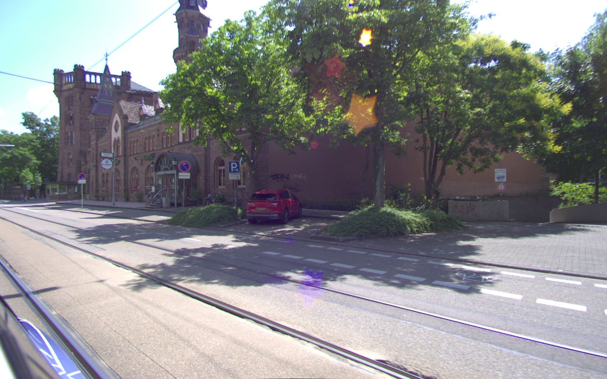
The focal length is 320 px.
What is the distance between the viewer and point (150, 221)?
17.7 meters

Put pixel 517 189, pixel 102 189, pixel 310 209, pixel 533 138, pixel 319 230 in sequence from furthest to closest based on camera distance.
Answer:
pixel 102 189
pixel 517 189
pixel 310 209
pixel 533 138
pixel 319 230

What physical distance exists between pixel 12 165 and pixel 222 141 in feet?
256

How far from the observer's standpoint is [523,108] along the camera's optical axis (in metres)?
14.4

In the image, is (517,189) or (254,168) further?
(517,189)

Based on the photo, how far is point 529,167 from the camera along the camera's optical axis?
3281 cm

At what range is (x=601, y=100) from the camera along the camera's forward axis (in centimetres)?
1627

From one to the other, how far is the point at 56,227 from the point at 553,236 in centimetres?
1942

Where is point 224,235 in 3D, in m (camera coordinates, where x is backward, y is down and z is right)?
(-11.49, 1.67, -2.70)

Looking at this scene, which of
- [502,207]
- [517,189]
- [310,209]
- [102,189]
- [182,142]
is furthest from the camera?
[102,189]

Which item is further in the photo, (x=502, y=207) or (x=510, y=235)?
(x=502, y=207)

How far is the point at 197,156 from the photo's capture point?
2597 centimetres

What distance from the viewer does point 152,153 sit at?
106 ft

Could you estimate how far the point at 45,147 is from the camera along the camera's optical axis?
79975mm

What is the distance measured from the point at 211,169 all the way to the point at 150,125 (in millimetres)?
12322

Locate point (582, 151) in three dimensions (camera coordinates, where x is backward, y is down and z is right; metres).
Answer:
(-16.51, -1.89, 14.85)

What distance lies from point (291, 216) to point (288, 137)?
16.8 feet

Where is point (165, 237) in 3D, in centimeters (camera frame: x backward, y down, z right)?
(-1077, 161, -457)

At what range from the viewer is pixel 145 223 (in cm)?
1730

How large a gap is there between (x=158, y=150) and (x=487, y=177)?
3230 cm

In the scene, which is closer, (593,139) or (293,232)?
(293,232)

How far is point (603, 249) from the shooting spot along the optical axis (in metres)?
7.67

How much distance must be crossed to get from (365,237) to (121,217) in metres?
17.8
